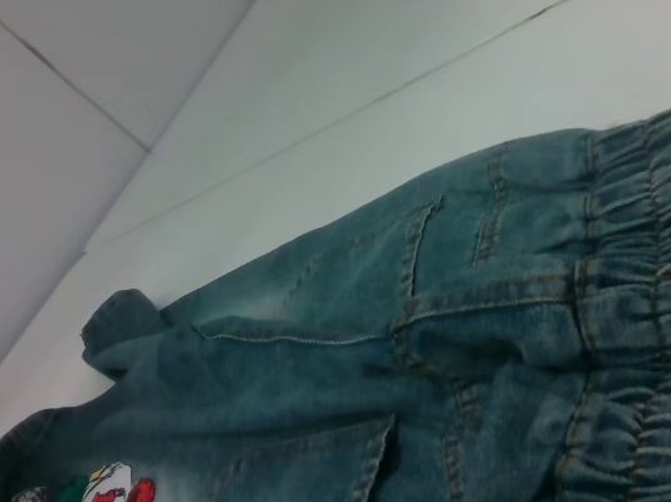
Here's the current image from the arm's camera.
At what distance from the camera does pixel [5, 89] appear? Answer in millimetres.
970 millimetres.

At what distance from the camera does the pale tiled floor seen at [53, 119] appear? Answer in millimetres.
1006 millimetres.

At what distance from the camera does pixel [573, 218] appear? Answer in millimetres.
288 millimetres.

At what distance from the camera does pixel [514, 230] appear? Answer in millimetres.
305 millimetres.

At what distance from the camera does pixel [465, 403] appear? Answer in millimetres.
285 millimetres.

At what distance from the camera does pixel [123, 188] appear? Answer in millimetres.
1061 millimetres.

